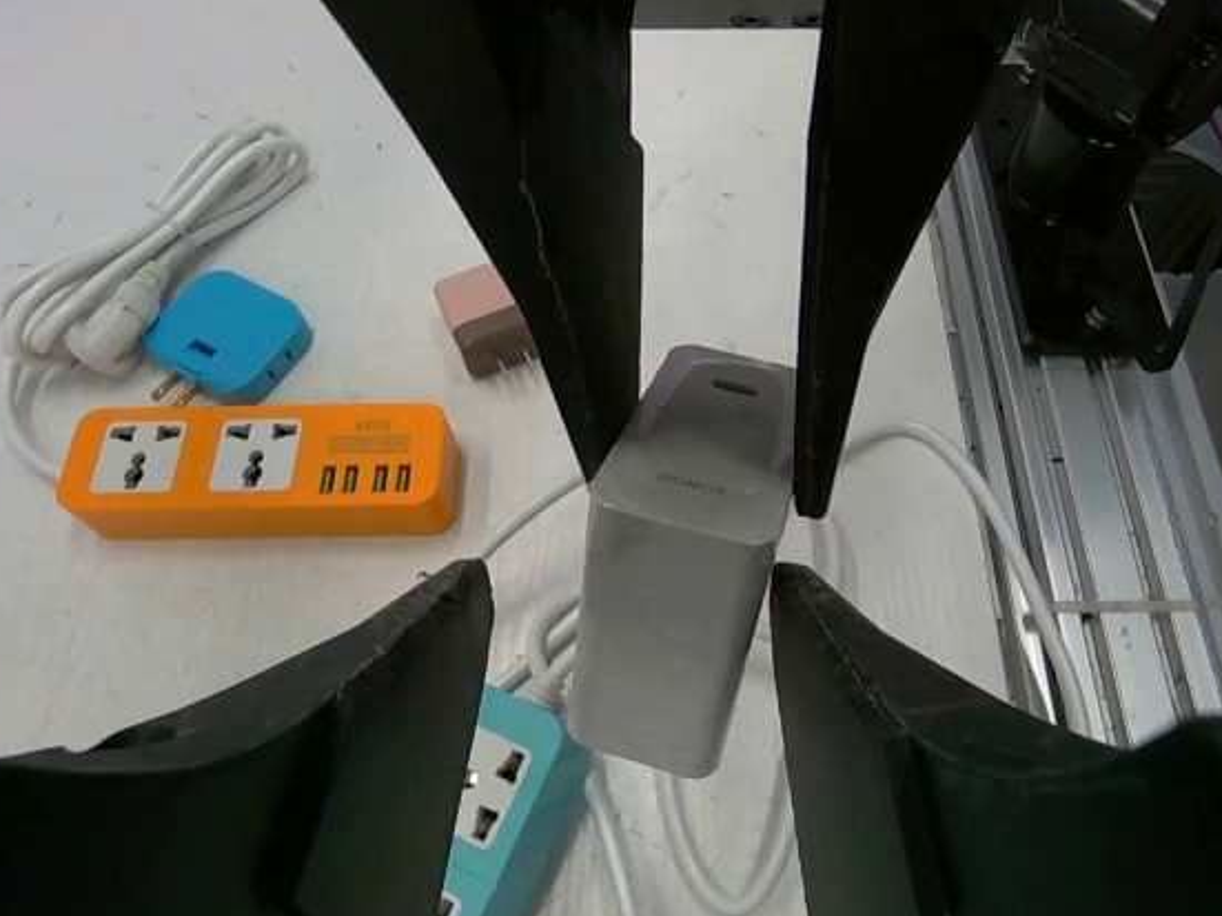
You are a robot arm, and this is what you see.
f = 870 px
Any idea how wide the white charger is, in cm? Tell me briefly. Looks like 2.7 cm.
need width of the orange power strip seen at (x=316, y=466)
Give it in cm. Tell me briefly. Around 5.5 cm, I'd say.
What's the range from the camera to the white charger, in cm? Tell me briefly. Around 13.2 cm.
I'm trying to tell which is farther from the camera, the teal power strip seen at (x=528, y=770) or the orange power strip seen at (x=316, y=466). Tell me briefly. The orange power strip is the more distant one.
